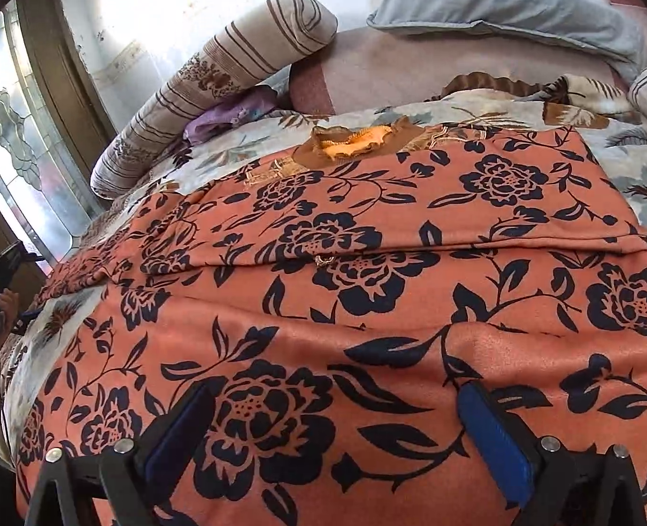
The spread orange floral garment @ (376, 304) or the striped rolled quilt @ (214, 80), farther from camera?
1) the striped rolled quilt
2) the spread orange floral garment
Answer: 1)
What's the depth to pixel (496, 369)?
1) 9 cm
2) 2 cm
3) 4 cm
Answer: 1)
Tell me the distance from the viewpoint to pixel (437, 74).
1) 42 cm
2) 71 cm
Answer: 1)
